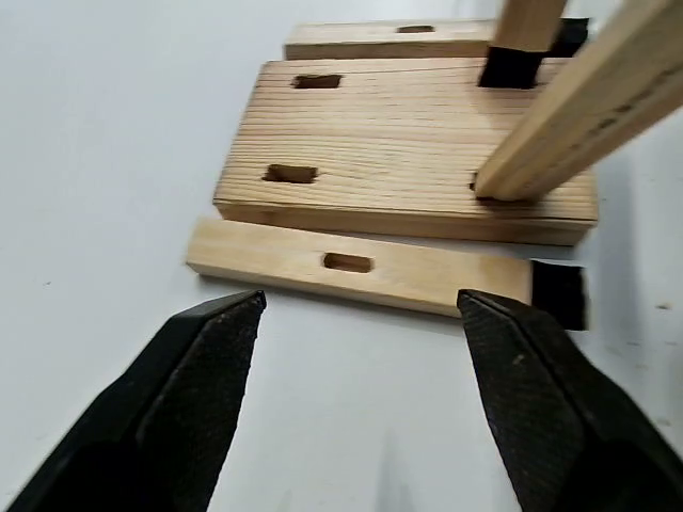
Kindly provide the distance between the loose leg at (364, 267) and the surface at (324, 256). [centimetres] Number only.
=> 2.4
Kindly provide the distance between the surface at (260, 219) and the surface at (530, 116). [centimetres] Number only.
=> 15.4
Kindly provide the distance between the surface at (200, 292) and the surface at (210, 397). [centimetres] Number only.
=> 16.4
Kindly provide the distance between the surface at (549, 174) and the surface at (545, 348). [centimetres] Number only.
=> 11.9
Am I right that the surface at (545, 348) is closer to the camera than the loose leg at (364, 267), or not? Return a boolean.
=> True
